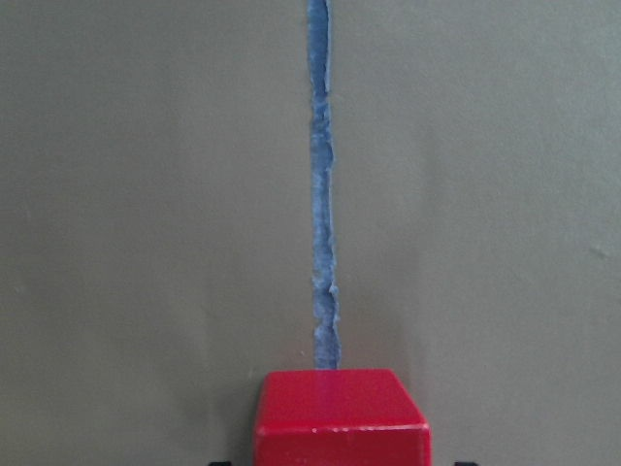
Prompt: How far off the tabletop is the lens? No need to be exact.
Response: The camera is at 7in.

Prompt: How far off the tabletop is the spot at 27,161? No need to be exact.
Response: It's 0in up.

